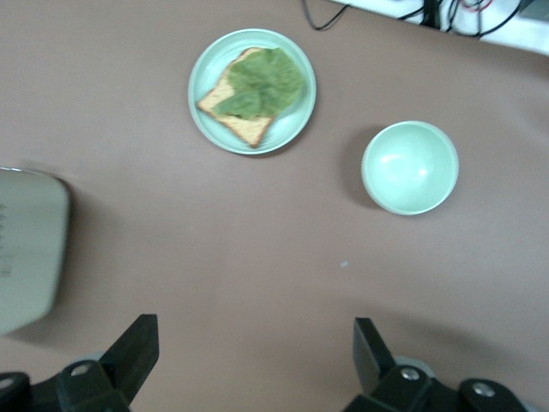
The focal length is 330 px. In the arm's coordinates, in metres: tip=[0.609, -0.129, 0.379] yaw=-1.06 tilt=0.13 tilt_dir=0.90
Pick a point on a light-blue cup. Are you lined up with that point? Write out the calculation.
Light-blue cup: pixel (410, 165)
Where the gripper would land: (283, 254)
Offset right in the picture: about 0.202 m
Offset up in the picture: about 0.140 m
Picture right, in the arm's axes = (cos(yaw), sin(yaw)) = (cos(-1.06), sin(-1.06)) = (0.489, -0.872)
Picture up, in the arm's axes = (-sin(yaw), cos(yaw)) = (0.872, 0.489)
Move = offset right * picture right + offset up * picture up = 0.202 * (0.489, -0.872) + 0.140 * (0.872, 0.489) = (0.221, -0.108) m
Target = tip + move = (0.609, -0.129) + (0.221, -0.108) = (0.830, -0.237) m
Distance to move = sqrt(0.221^2 + (-0.108)^2) = 0.246 m
Lined up (within 0.02 m)? 0.246 >= 0.02, so no
